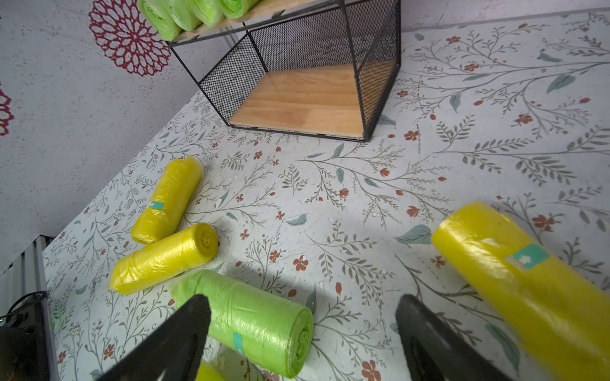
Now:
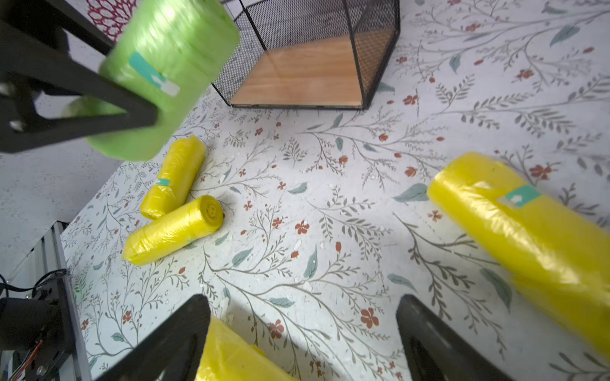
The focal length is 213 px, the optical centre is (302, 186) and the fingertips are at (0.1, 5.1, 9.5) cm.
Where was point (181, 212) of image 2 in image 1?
[174, 240]
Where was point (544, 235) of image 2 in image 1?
[555, 303]
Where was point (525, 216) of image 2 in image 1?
[535, 279]
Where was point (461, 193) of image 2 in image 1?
[468, 246]
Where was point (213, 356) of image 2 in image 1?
out of view
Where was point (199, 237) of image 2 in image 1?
[192, 267]
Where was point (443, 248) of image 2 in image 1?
[447, 297]
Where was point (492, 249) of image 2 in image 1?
[501, 309]
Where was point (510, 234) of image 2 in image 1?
[520, 297]
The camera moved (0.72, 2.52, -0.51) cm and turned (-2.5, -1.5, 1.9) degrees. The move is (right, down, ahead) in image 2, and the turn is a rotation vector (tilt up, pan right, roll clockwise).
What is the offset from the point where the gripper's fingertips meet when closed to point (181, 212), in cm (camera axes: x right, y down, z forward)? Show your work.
Match in image 1: (174, 240)
Lens distortion: small
Corrected for the turn = (174, 240) rotated by (2.5, 1.5, -1.9) degrees = (184, 233)
Parallax in y = 233 - 212 = 21 px
Pixels from centre = 233 - 186 = 47 px
Depth = (focal length * move down - pixels from centre * move ahead) / parallax = (213 * 2.52 - 47 * (-0.51)) / 21 = (536.76 - (-23.97)) / 21 = 560.73 / 21 = 26.7 cm
Right of the camera ~ -15.2 cm
Down from the camera ~ 3.0 cm
From the fingertips = (right, down, depth) - fingertips = (-15.2, 3.0, 26.7) - (0.1, 5.1, 9.5) = (-15.3, -2.1, 17.2) cm
Between the fingers? no
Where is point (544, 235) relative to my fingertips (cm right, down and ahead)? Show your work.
Match in image 1: (555, 303)
Lens distortion: small
Corrected for the turn = (555, 303) rotated by (2.5, 1.5, -1.9) degrees = (567, 286)
Parallax in y = 286 - 235 = 51 px
Pixels from centre = 286 - 186 = 100 px
Depth = (focal length * move down - pixels from centre * move ahead) / parallax = (213 * 2.52 - 100 * (-0.51)) / 51 = (536.76 - (-51)) / 51 = 587.76 / 51 = 11.5 cm
Right of the camera = (x - centre x) * depth / focal length = (544 - 302) * 11.5 / 213 = 13.1 cm
Down from the camera = (y - centre y) * depth / focal length = (235 - 186) * 11.5 / 213 = 2.6 cm
From the fingertips = (right, down, depth) - fingertips = (13.1, 2.6, 11.5) - (0.1, 5.1, 9.5) = (13.0, -2.5, 2.0) cm
Between the fingers? no
